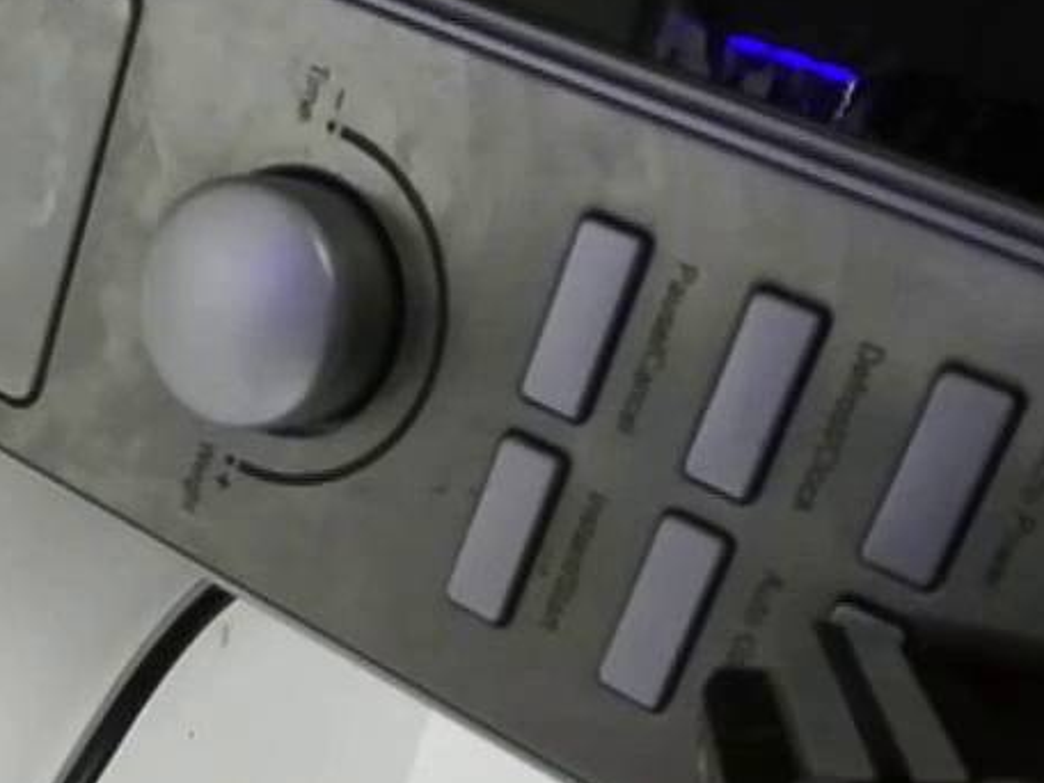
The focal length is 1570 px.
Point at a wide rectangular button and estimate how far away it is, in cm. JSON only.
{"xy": [681, 575], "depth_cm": 17.5}
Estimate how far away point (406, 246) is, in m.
0.186
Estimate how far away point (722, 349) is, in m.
0.170
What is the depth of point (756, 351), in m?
0.168
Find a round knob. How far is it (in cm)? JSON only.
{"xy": [273, 282], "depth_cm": 18.1}
